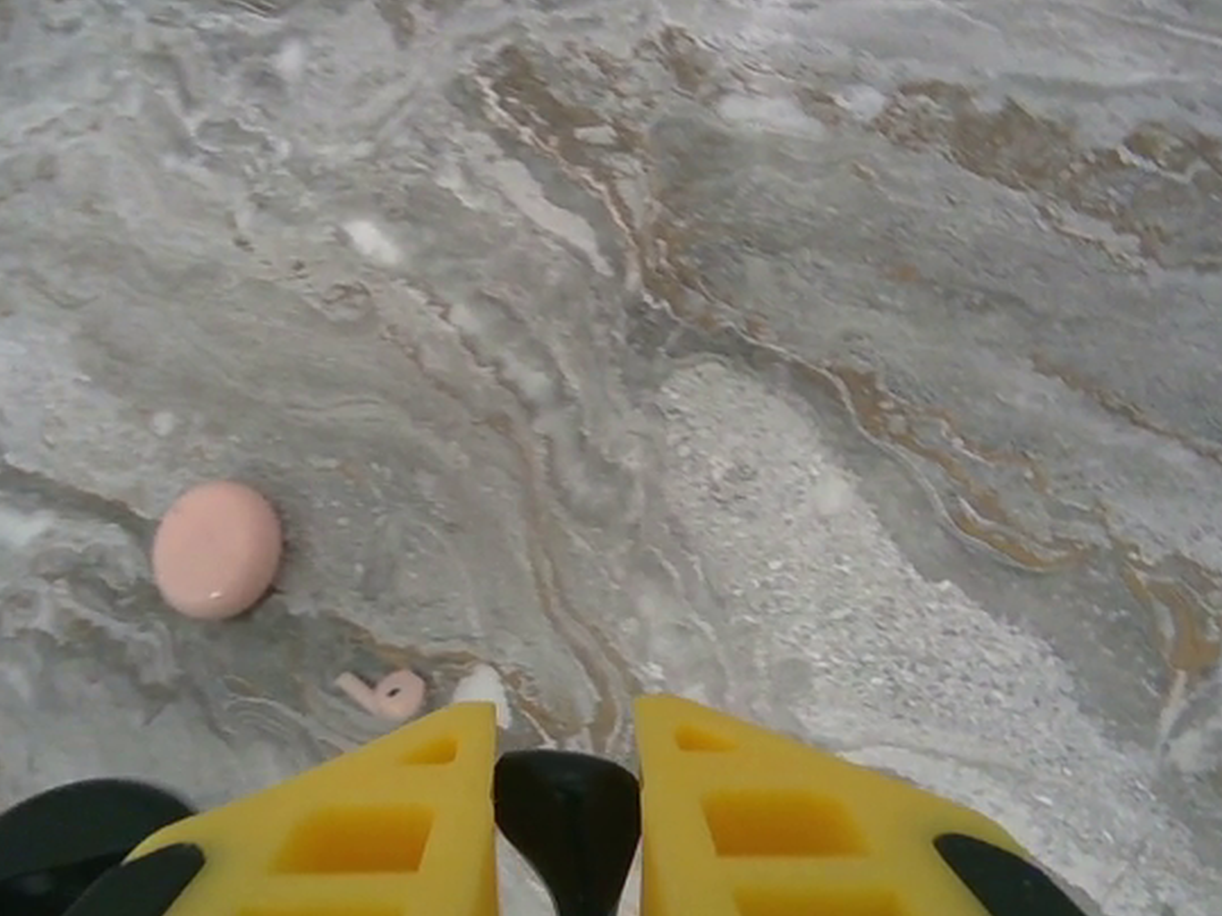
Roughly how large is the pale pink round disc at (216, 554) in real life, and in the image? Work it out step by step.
Physical size ≈ 4.8 cm
Edge pixels: (216, 481), (216, 617)
Size in the image = 617 − 481 = 136 px
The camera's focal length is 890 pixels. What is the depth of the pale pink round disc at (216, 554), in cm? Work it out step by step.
Distance from the camera = focal length × physical size / size in the image = 890 × 4.8 / 136 = 31.4 cm
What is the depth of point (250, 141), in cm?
39.1
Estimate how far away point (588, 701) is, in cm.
27.3
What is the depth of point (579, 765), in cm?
9.2
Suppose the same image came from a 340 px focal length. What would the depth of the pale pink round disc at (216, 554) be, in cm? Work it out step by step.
Distance from the camera = focal length × physical size / size in the image = 340 × 4.8 / 136 = 12.0 cm
